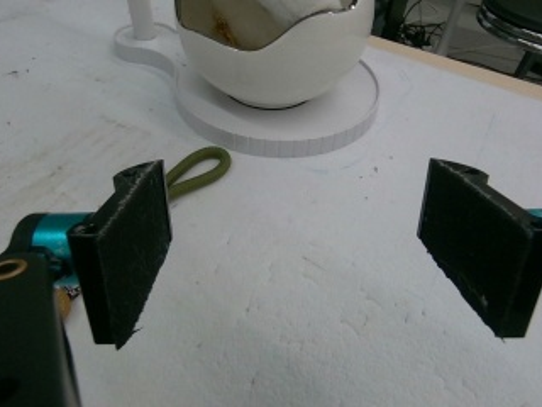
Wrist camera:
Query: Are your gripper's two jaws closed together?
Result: No, the two jaws are wide apart.
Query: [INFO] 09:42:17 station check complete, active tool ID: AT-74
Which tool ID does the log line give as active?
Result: AT-74
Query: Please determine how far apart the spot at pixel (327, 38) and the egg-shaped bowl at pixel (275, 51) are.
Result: 3.2 cm
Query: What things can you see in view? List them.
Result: Black gripper jaws, white bowl-like container, round white base, green cord loop, white surface
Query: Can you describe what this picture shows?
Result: Two open black gripper jaws are over a white surface, with a green cord loop and a white bowl-like container with a wavy rim on a round white base beyond them.
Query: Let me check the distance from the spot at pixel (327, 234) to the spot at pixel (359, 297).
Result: 4.1 cm
